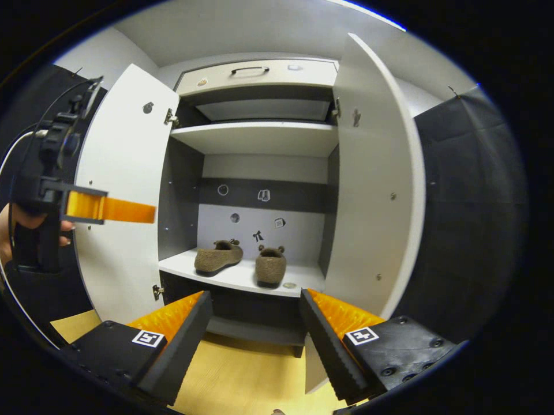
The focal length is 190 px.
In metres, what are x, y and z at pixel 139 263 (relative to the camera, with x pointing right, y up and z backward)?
(-0.351, -0.164, -0.355)

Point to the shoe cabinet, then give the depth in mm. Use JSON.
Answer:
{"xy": [252, 75], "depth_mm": 411}

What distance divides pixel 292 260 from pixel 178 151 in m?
0.60

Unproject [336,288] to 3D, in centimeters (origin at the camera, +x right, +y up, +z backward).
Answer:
(11.5, -16.7, -29.8)

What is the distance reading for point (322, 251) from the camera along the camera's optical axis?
62.7 centimetres

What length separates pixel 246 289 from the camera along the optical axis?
0.40 meters

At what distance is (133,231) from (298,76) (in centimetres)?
65.8

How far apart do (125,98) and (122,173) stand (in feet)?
0.70

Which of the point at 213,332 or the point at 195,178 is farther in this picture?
the point at 195,178

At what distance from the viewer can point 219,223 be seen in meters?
0.70

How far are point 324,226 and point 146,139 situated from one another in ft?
2.13

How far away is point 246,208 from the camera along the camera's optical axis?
2.271ft

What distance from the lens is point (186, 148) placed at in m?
0.56

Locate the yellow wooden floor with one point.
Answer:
[240,380]

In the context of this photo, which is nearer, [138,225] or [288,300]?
[138,225]

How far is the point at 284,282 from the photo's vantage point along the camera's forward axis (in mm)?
451

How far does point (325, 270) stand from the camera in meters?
0.51

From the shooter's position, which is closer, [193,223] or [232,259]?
[232,259]

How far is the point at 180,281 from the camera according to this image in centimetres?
55.6
